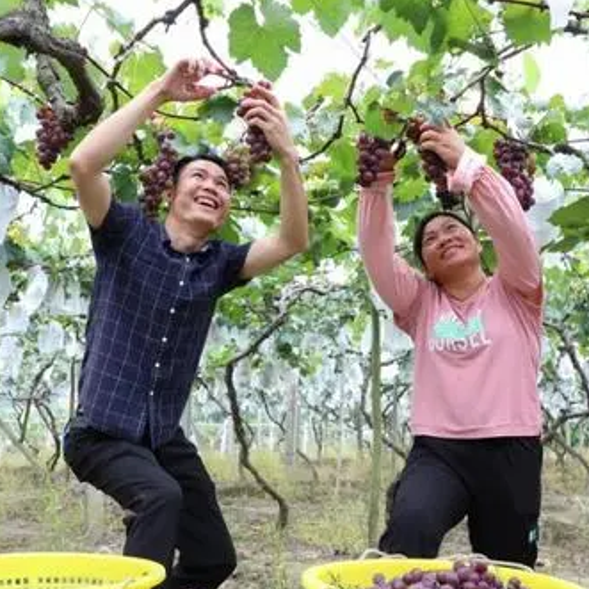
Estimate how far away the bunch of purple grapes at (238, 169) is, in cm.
278.3
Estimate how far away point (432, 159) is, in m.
2.54
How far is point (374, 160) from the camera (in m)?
2.62
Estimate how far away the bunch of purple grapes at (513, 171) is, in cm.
287.1
